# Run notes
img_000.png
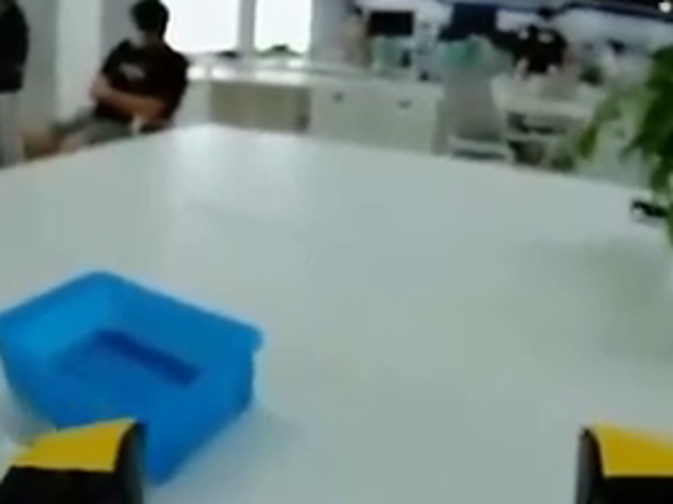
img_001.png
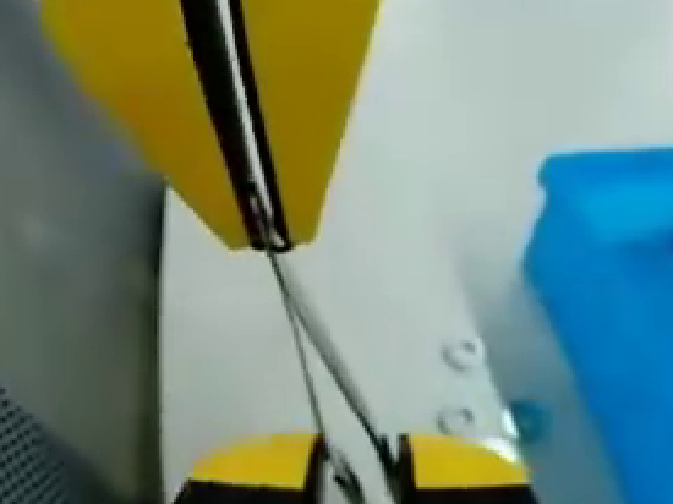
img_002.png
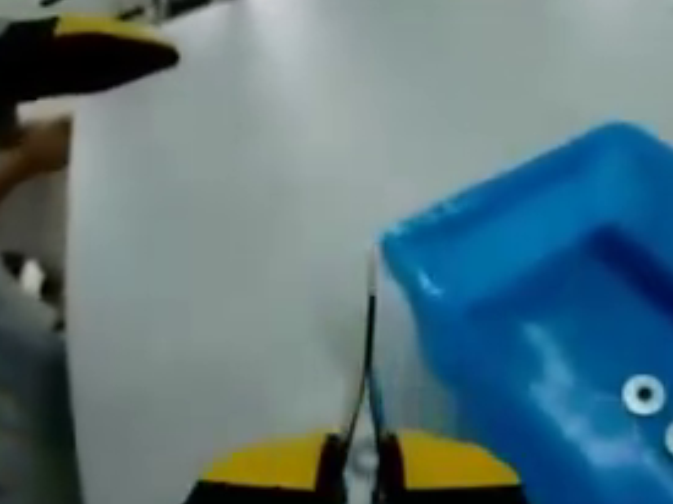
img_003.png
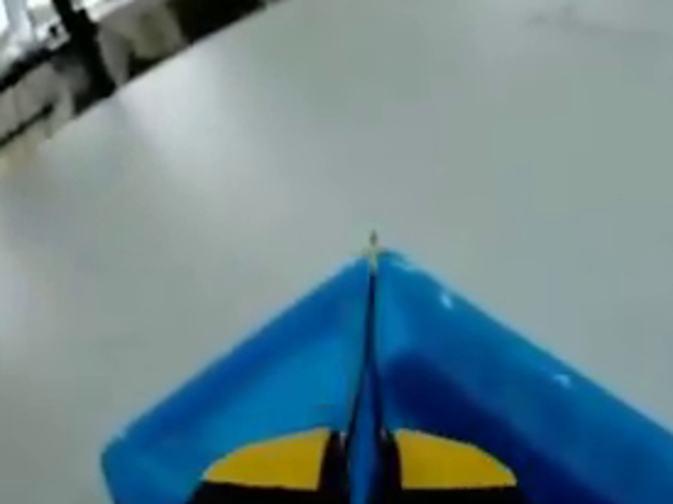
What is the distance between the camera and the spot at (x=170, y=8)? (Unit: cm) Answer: 225.9 centimetres
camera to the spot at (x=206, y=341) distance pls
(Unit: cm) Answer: 25.4 centimetres
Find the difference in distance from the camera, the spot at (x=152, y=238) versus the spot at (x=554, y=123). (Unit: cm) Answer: 5.3 centimetres
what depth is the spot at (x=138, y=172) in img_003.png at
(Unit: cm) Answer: 43.3 centimetres
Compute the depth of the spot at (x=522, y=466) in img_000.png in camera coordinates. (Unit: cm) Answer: 29.8 centimetres
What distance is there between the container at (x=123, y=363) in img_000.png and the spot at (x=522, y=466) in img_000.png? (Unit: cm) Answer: 29.2 centimetres
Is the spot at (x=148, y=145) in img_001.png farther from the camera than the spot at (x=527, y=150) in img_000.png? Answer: no
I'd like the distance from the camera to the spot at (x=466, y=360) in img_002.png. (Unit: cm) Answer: 15.0 centimetres
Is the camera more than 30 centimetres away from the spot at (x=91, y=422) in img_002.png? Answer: no
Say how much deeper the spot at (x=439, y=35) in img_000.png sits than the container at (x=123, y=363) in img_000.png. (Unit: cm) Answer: 423.2 centimetres
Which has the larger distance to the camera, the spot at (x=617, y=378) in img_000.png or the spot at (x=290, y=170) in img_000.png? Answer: the spot at (x=290, y=170) in img_000.png
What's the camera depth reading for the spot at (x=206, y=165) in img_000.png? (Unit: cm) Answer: 95.4 centimetres
